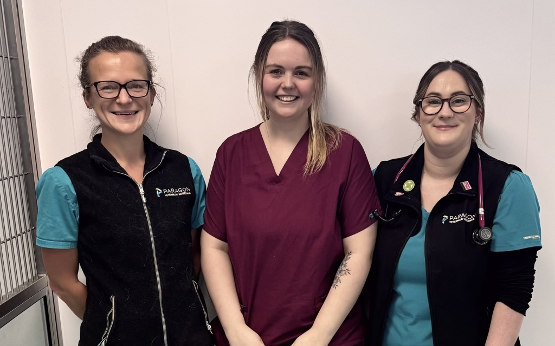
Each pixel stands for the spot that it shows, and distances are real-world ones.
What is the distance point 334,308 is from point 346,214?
11.5 inches

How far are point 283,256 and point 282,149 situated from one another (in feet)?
1.16

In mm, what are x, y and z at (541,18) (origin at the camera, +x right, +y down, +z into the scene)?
(986, -580, 1464)

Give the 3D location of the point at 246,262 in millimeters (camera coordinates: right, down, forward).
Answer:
(-99, 292, 1271)

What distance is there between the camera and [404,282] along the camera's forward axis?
1.23 m

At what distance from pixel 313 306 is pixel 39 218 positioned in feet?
2.87

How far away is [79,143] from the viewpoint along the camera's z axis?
1608mm

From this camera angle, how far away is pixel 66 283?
1258 millimetres

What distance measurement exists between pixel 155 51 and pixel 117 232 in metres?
0.75

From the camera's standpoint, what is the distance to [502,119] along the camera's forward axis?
153 cm

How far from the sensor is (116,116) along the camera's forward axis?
4.01 ft

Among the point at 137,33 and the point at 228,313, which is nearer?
the point at 228,313

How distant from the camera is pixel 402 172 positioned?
1316 millimetres

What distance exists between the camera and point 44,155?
1611mm

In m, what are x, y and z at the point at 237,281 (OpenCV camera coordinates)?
(-0.13, 0.37, 1.32)

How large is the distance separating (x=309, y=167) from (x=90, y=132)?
0.94m

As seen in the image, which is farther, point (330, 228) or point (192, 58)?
point (192, 58)

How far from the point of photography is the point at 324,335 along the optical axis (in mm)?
1183

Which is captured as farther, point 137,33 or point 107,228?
point 137,33

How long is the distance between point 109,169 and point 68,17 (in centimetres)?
74

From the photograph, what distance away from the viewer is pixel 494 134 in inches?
60.7
